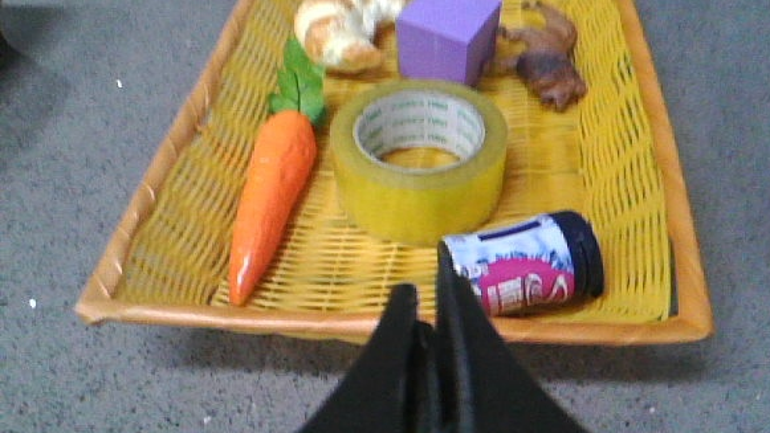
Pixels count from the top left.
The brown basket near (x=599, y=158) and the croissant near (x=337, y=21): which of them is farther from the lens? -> The croissant.
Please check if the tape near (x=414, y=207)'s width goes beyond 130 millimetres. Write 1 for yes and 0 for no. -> 0
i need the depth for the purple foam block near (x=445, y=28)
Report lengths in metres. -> 0.463 metres.
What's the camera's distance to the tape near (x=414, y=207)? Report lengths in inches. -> 14.7 inches.
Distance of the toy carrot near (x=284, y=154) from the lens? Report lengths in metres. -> 0.414 metres.
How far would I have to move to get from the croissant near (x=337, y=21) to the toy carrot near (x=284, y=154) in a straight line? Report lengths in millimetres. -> 131 millimetres.
